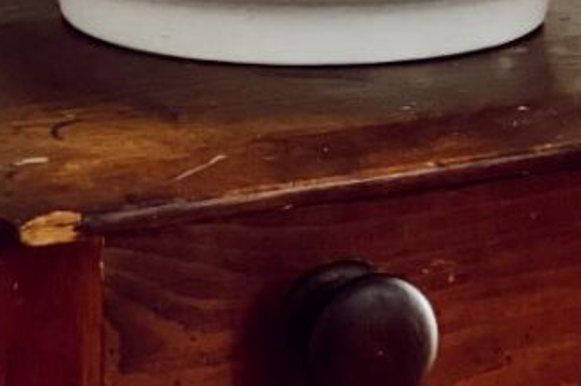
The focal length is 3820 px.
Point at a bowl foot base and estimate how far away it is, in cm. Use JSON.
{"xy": [300, 23], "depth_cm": 143.4}
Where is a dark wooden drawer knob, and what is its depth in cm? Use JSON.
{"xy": [360, 339], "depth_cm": 130.6}
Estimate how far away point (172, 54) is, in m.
1.452
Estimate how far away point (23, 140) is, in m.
1.348
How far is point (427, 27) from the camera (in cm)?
145.3
